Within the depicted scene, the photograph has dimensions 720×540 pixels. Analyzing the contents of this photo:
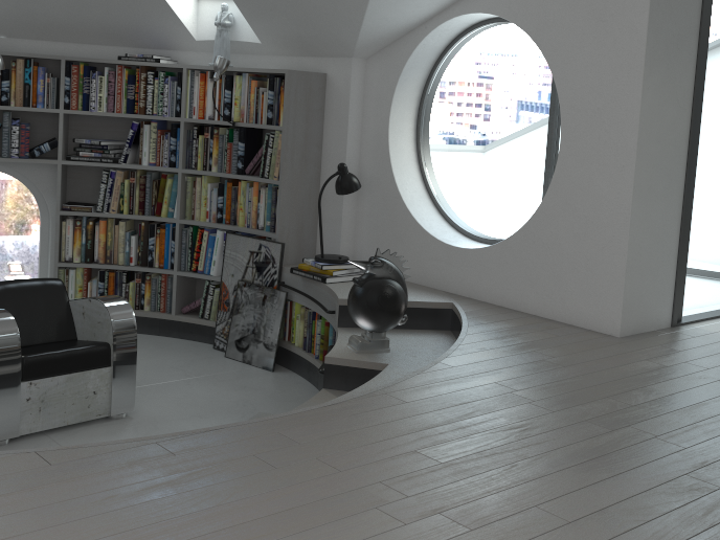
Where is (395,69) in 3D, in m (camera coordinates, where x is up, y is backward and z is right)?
(1.35, -6.19, 0.24)

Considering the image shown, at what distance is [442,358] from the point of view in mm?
4362

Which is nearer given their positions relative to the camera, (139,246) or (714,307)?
(714,307)

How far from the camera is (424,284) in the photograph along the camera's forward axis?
6.11 meters

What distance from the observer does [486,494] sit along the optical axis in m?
2.86

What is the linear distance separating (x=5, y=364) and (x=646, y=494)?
328 centimetres

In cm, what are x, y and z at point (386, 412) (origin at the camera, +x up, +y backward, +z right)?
(-54, -356, 10)

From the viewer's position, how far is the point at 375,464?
10.0 feet

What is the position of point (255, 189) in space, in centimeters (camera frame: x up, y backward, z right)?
(58, -672, -75)

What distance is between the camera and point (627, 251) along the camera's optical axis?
490cm

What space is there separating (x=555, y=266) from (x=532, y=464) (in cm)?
232

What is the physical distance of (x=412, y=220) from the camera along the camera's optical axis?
20.2 ft

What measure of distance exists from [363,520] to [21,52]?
5331 mm

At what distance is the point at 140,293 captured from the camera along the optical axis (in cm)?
724

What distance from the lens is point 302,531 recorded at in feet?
8.42

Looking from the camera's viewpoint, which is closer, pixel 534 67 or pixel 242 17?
pixel 242 17

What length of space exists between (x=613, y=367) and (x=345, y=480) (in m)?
1.92

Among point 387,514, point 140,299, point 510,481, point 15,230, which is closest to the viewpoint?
point 387,514

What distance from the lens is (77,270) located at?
23.6 feet

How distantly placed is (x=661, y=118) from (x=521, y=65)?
3073cm

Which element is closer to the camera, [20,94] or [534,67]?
[20,94]

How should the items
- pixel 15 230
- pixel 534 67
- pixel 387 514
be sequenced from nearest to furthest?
pixel 387 514
pixel 15 230
pixel 534 67

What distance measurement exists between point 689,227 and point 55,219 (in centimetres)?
454
